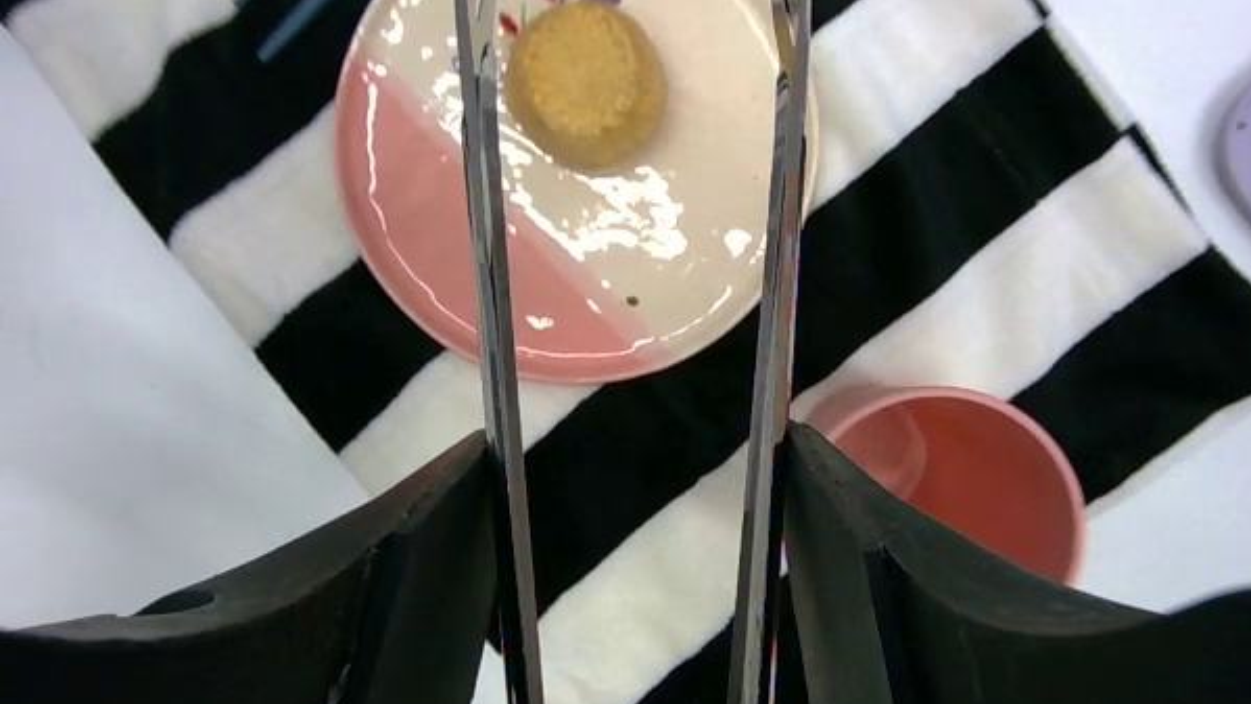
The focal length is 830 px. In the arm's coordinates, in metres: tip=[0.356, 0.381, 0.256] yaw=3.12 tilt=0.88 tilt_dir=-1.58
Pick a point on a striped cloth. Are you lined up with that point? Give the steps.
Striped cloth: pixel (999, 241)
Going straight down, the gripper lands at: (673, 381)
Error right in the image ≈ 0.144 m
Error up in the image ≈ 0.060 m
Image right, in the arm's axes = (cos(yaw), sin(yaw)) = (cos(3.12), sin(3.12)) = (-1.000, 0.022)
Image up, in the arm's axes = (-sin(yaw), cos(yaw)) = (-0.022, -1.000)
Move = error right × image right + error up × image up = 0.144 × (-1.000, 0.022) + 0.060 × (-0.022, -1.000) = (-0.145, -0.057) m
Goal = tip + move = (0.356, 0.381) + (-0.145, -0.057) = (0.211, 0.324) m
Length of the move = √((-0.145)² + (-0.057)²) = 0.156 m
Lined up (within 0.02 m)? 0.156 ≥ 0.02, so no
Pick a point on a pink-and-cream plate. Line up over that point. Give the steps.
Pink-and-cream plate: pixel (638, 257)
Going straight down, the gripper lands at: (673, 381)
Error right in the image ≈ -0.015 m
Error up in the image ≈ 0.055 m
Image right, in the arm's axes = (cos(yaw), sin(yaw)) = (cos(3.12), sin(3.12)) = (-1.000, 0.022)
Image up, in the arm's axes = (-sin(yaw), cos(yaw)) = (-0.022, -1.000)
Move = error right × image right + error up × image up = -0.015 × (-1.000, 0.022) + 0.055 × (-0.022, -1.000) = (0.014, -0.055) m
Goal = tip + move = (0.356, 0.381) + (0.014, -0.055) = (0.370, 0.326) m
Length of the move = √(0.014² + (-0.055)²) = 0.057 m
Already lined up (within 0.02 m)? 0.057 ≥ 0.02, so no
